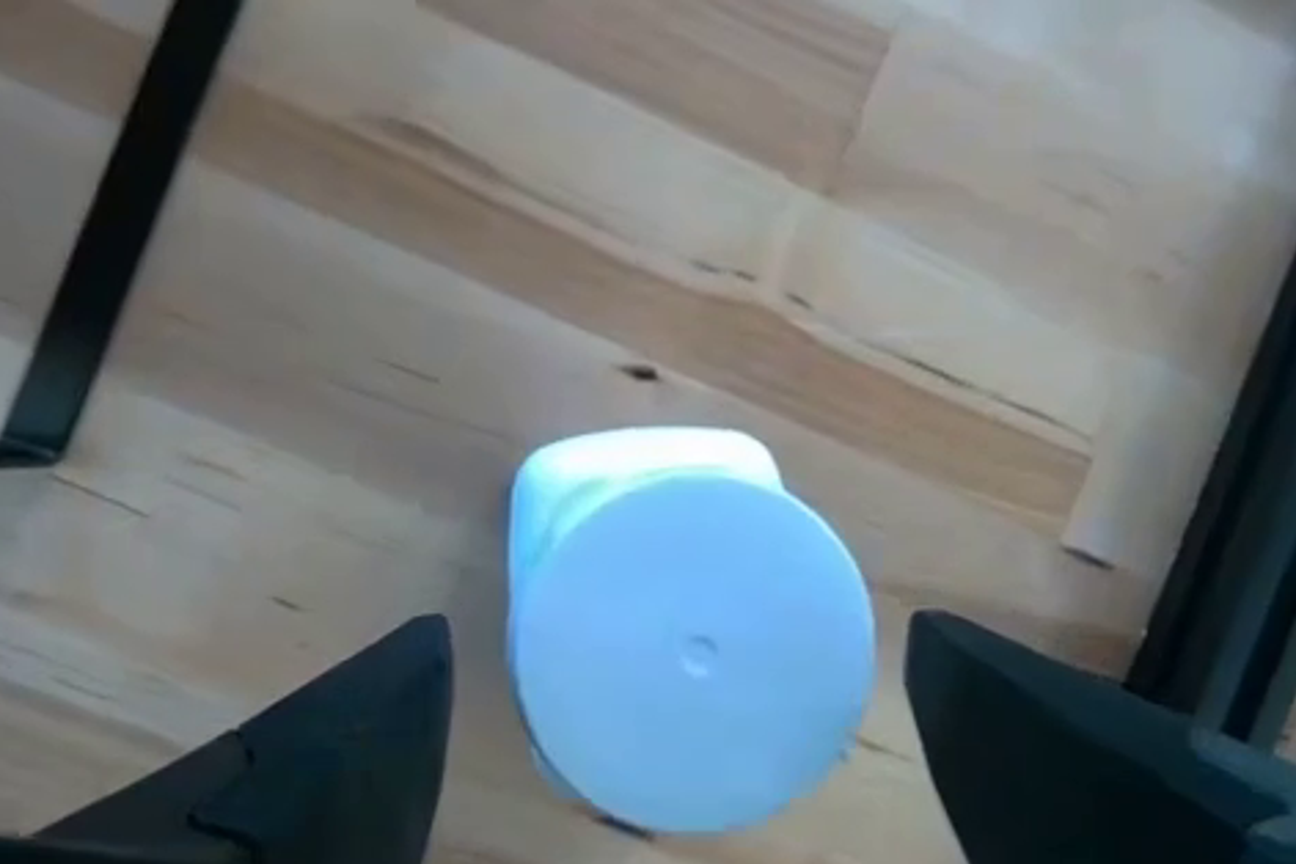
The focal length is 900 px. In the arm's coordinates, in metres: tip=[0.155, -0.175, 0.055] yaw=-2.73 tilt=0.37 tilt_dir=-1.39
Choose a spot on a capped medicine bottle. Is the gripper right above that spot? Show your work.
Capped medicine bottle: pixel (692, 661)
Going straight down, the gripper lands at: (697, 650)
Gap right in the picture ≈ -0.004 m
Gap up in the picture ≈ 0.002 m
Picture right, in the arm's axes = (cos(yaw), sin(yaw)) = (cos(-2.73), sin(-2.73)) = (-0.916, -0.400)
Picture up, in the arm's axes = (-sin(yaw), cos(yaw)) = (0.400, -0.916)
Move = gap right × picture right + gap up × picture up = -0.004 × (-0.916, -0.400) + 0.002 × (0.400, -0.916) = (0.004, 0.000) m
New position = tip + move = (0.155, -0.175) + (0.004, 0.000) = (0.159, -0.175) m
Length of the move = √(0.004² + 0.000²) = 0.004 m
Lined up (within 0.02 m)? 0.004 < 0.02, so yes
